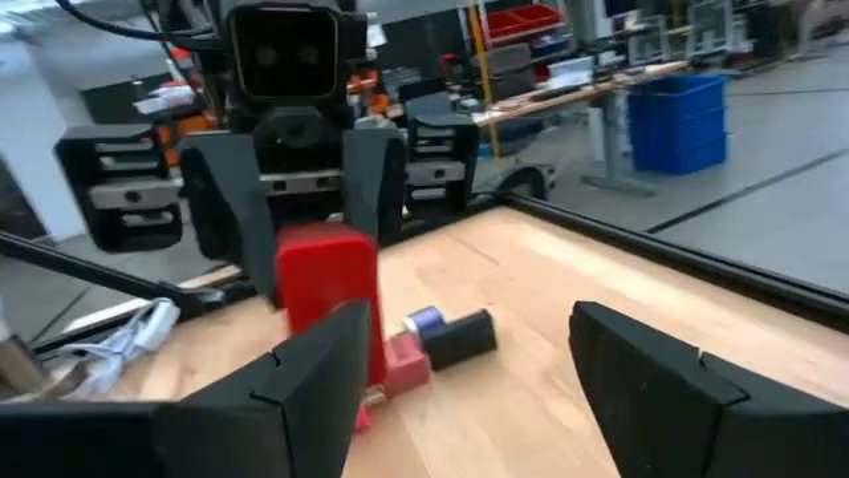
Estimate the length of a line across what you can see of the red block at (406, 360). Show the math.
True span ≈ 5.0 cm
Opposite edges: (406, 332), (406, 391)
Apparent span = 391 - 332 = 59 px
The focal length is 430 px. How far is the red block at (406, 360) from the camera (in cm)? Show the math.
Distance = focal length × true span / apparent span = 430 × 5.0 / 59 = 36.4 cm
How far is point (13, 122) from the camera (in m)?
4.124
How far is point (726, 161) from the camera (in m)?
3.052
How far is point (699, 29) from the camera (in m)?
5.247
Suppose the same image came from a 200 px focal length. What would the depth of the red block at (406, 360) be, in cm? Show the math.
Distance = focal length × true span / apparent span = 200 × 5.0 / 59 = 16.9 cm
